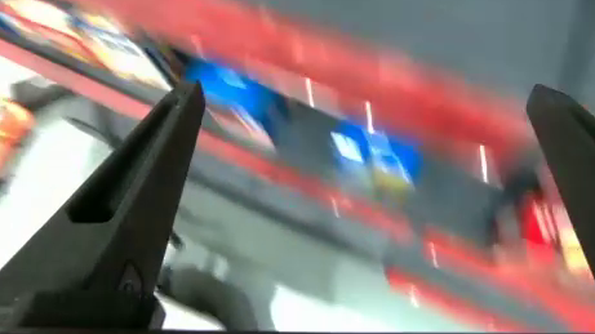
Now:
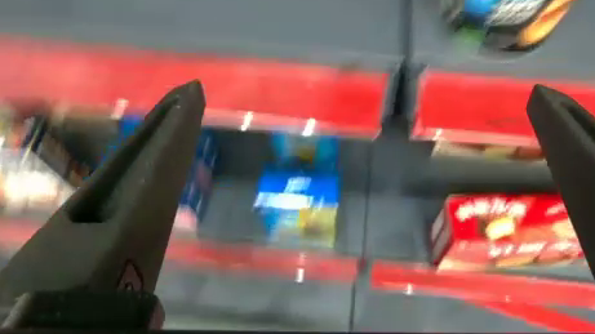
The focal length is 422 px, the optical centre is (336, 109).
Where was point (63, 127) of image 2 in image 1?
hidden
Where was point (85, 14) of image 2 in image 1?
out of view
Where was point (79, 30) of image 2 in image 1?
out of view
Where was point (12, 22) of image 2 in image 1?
out of view
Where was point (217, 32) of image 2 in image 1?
[345, 15]
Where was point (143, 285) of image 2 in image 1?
on the gripper
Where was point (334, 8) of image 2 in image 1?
[483, 16]
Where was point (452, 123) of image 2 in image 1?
hidden
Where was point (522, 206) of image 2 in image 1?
out of view
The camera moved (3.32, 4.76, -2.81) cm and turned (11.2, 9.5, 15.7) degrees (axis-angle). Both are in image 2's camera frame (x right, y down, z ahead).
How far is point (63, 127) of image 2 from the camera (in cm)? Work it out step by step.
Same point in image 1: hidden, so can't triangulate
Depth: about 67.0 cm
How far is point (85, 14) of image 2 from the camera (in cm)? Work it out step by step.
Same point in image 1: out of view, so can't triangulate
Depth: about 27.0 cm
